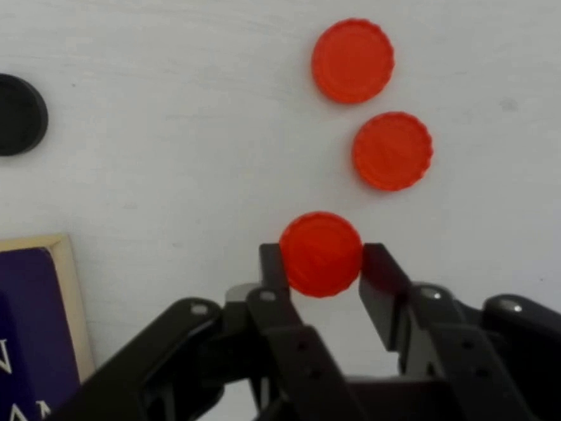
viewer distance to the surface at (541, 9)	8 inches
depth to the surface at (0, 311)	6 inches
range to the surface at (103, 383)	4 inches
the surface at (93, 243) depth value	7 inches
